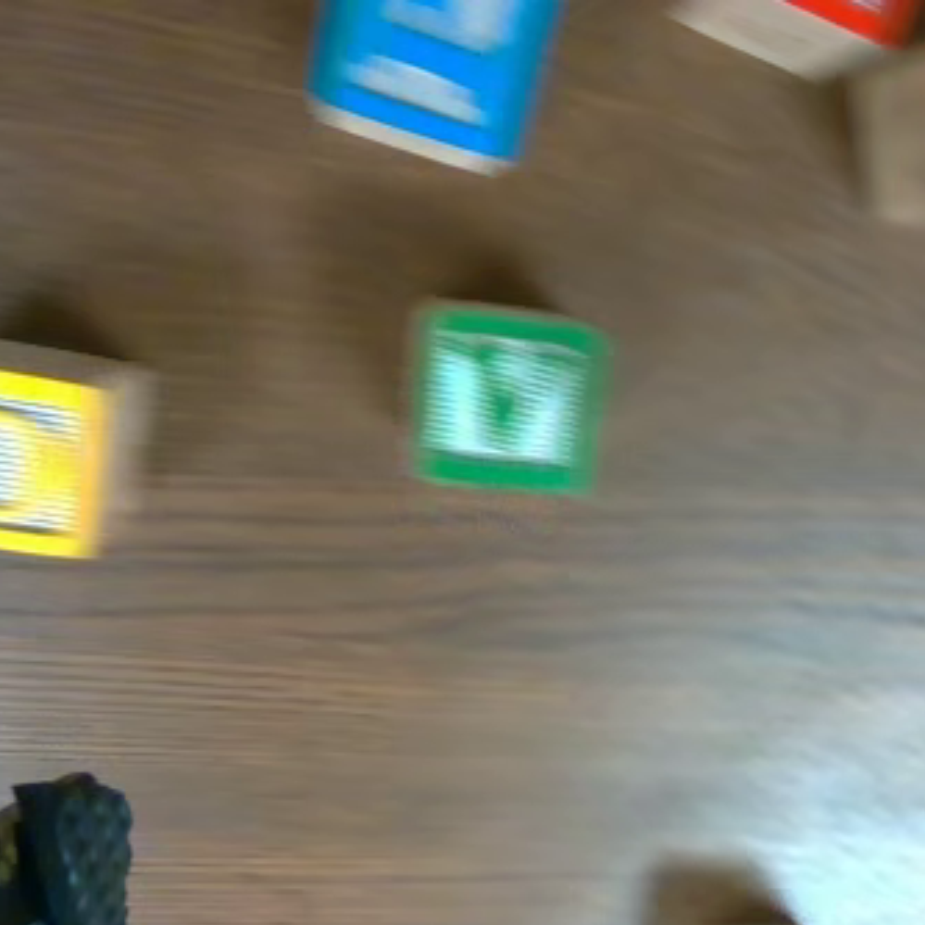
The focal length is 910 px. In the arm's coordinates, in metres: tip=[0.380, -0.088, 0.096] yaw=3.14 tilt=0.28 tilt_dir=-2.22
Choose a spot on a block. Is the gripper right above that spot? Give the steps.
Block: at (509, 362)
Where the gripper would land: (481, 545)
Offset right in the image ≈ 0.003 m
Offset up in the image ≈ 0.042 m
Image right, in the arm's axes = (cos(yaw), sin(yaw)) = (cos(3.14), sin(3.14)) = (-1.000, 0.002)
Image up, in the arm's axes = (-sin(yaw), cos(yaw)) = (-0.002, -1.000)
Move = offset right × image right + offset up × image up = 0.003 × (-1.000, 0.002) + 0.042 × (-0.002, -1.000) = (-0.003, -0.042) m
New position = tip + move = (0.380, -0.088) + (-0.003, -0.042) = (0.377, -0.130) m
Length of the move = √((-0.003)² + (-0.042)²) = 0.042 m
Lined up (within 0.02 m)? 0.042 ≥ 0.02, so no
